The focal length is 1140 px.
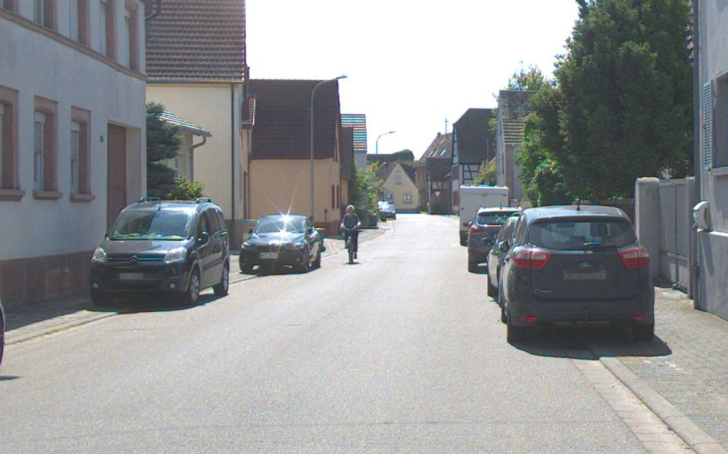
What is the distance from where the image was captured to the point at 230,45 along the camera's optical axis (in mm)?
49041

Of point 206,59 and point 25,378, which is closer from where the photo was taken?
point 25,378

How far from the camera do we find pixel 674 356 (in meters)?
12.1

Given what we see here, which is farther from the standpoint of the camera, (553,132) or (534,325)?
(553,132)

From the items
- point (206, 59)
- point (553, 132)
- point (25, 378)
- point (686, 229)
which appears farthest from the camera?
point (206, 59)

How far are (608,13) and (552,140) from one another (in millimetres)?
3194

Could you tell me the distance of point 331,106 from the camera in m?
69.2

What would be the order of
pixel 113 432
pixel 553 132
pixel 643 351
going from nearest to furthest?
pixel 113 432 → pixel 643 351 → pixel 553 132

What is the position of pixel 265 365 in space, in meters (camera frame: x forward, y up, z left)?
(11.48, -1.31, 0.97)

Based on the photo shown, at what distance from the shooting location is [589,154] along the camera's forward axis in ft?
87.5

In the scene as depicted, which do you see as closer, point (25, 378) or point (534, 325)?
point (25, 378)

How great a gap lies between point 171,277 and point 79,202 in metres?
4.25

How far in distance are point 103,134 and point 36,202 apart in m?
4.04

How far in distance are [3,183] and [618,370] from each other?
1225cm

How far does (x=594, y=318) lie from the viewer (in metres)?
13.3

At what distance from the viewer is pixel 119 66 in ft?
83.3

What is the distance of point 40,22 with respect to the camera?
21560mm

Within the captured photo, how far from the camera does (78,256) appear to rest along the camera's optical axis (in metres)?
22.7

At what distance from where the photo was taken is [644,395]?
9711 millimetres

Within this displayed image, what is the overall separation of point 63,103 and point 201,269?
4.13 m

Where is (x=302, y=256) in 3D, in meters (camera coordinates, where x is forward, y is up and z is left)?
(31.48, -0.76, 1.66)

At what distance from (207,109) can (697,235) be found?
33.2m

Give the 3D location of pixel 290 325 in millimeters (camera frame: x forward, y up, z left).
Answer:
(15660, -1273, 981)
